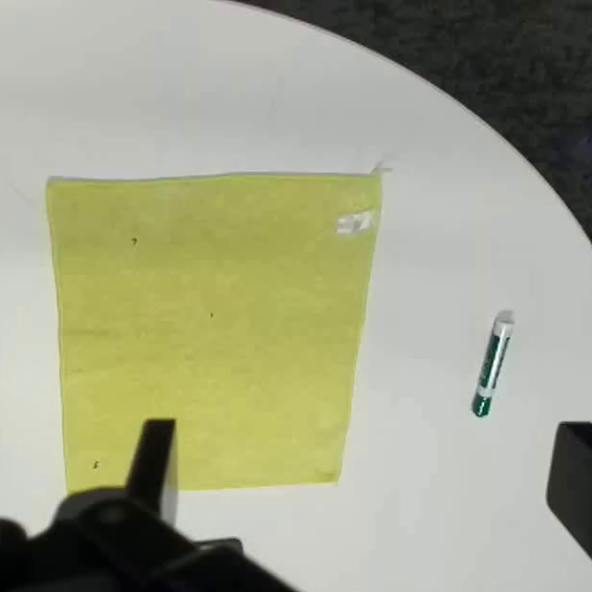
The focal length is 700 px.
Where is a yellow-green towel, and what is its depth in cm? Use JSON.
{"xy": [212, 265], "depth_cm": 69.2}
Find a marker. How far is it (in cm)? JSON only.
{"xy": [504, 321], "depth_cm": 75.9}
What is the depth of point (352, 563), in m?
0.906
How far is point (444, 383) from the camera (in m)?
0.788
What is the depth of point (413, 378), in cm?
78.1
